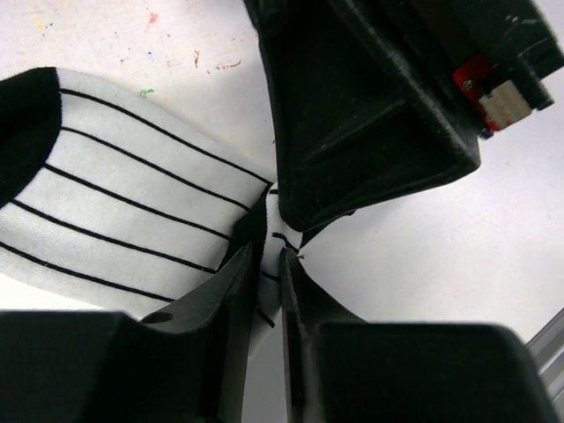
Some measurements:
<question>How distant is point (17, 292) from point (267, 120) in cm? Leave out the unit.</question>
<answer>12.9</answer>
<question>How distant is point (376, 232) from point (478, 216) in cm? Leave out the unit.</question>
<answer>7.6</answer>
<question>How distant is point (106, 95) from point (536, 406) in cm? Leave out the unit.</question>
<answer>17.1</answer>
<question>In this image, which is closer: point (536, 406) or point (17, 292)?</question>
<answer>point (536, 406)</answer>
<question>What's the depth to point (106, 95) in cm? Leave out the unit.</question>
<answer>15.1</answer>
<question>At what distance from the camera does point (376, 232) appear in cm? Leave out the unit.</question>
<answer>18.4</answer>
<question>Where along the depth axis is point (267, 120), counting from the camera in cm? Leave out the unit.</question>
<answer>17.4</answer>
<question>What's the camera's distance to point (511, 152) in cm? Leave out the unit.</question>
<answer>23.0</answer>
